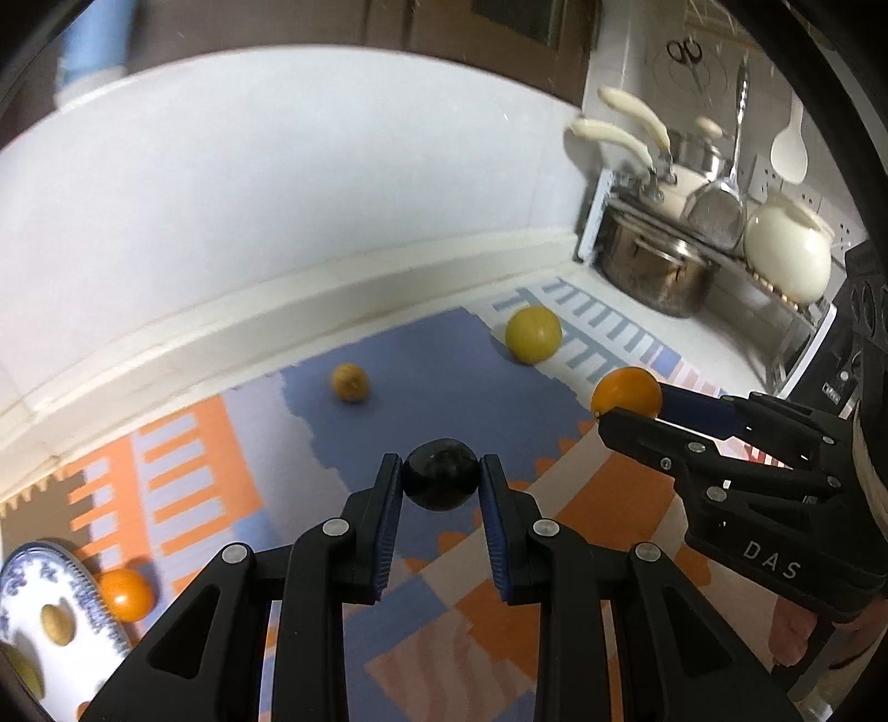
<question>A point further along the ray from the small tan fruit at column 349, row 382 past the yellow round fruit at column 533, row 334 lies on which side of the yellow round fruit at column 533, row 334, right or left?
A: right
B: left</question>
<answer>A</answer>
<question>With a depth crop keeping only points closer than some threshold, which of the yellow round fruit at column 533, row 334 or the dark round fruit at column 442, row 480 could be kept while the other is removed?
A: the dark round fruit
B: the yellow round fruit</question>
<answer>A</answer>
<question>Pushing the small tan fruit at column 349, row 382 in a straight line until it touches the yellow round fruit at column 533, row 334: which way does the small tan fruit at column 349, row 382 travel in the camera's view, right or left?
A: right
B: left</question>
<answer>A</answer>
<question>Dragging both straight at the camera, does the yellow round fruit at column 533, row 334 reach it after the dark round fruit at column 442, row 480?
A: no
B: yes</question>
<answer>B</answer>
